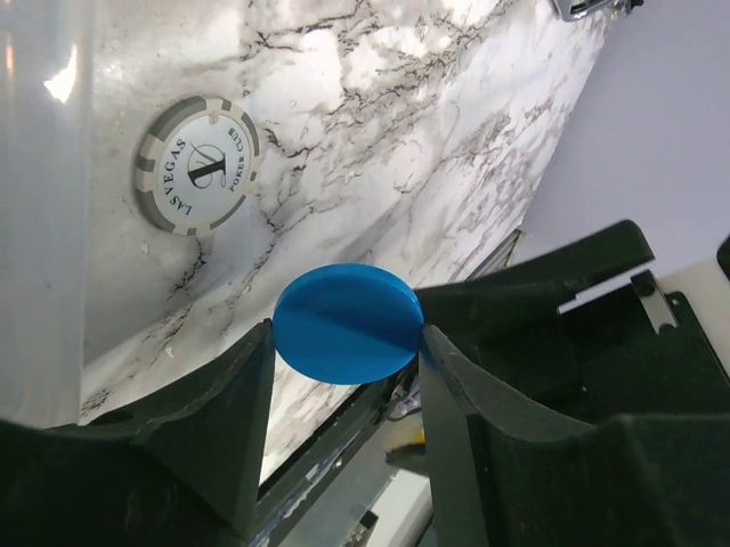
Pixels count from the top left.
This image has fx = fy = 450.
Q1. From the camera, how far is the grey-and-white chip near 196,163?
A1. 124 millimeters

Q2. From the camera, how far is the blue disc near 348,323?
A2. 141 millimeters

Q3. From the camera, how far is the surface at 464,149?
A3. 309 millimeters

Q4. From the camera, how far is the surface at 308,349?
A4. 145 millimeters

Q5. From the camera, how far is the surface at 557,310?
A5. 209 millimeters

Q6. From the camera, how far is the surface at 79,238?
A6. 106 millimeters

